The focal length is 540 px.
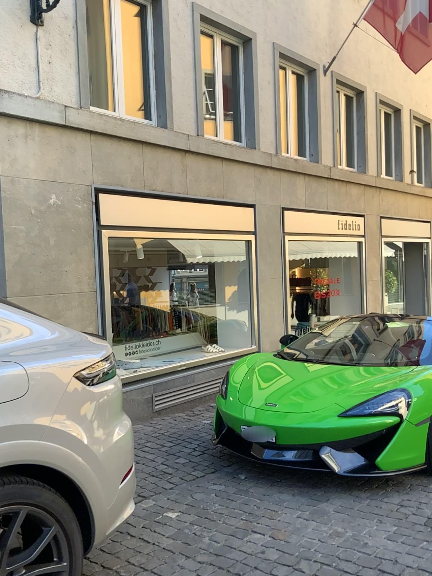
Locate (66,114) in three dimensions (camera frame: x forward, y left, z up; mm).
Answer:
(4724, 1316, 1525)

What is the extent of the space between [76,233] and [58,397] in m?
3.01

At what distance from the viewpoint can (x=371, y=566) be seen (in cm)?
262

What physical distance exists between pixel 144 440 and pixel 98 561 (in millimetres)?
2111

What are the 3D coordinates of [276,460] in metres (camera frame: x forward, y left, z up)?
(4.26, -0.47, -1.36)

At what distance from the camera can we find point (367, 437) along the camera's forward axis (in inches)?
148

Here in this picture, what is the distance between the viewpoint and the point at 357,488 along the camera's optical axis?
3712 mm

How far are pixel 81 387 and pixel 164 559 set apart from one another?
3.66 ft

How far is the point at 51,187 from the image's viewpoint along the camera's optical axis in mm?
4767

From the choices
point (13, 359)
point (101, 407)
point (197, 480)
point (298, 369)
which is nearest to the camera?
point (13, 359)

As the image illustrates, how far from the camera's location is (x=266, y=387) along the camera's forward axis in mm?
4267

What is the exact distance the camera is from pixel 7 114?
446 centimetres

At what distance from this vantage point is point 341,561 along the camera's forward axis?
2.69m

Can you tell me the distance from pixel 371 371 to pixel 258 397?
36.6 inches

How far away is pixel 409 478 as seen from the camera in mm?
3791

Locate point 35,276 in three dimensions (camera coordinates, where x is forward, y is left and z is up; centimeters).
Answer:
(469, 157, 10)

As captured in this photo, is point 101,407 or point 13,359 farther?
point 101,407

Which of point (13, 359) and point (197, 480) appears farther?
point (197, 480)

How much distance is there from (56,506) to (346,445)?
93.7 inches

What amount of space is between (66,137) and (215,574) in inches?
148

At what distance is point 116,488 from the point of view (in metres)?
2.44

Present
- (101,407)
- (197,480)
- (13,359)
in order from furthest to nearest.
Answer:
(197,480)
(101,407)
(13,359)
